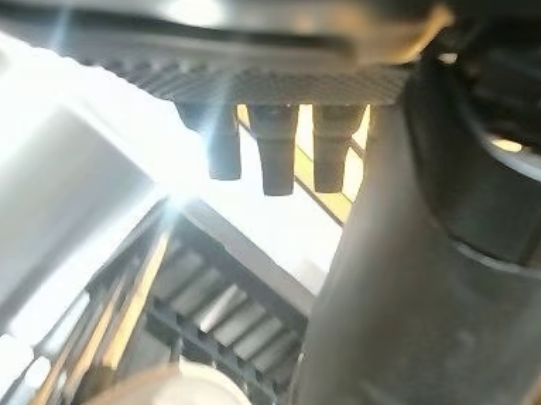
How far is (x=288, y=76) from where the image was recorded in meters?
0.08

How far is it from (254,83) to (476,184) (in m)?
0.04

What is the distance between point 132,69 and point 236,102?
0.02 metres

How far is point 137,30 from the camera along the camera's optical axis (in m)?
0.06

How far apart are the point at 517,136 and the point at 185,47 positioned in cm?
4.7

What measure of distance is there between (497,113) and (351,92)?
3.0cm

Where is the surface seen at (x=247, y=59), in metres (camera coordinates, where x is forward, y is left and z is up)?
(0.063, 0.003, 0.020)

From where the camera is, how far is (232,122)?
0.389 ft

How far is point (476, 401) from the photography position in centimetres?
5.8

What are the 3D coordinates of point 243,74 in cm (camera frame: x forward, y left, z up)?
(7.3, 0.4, 2.1)

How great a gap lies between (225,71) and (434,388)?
0.192 ft

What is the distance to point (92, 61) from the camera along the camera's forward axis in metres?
0.07

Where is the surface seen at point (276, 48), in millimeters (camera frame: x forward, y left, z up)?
(60, -1, 21)

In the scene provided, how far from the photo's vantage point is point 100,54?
0.07m

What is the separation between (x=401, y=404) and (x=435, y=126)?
4.2 cm

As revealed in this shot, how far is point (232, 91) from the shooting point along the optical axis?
8.1 cm

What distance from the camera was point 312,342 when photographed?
8.1 cm

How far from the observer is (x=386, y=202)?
2.32 inches
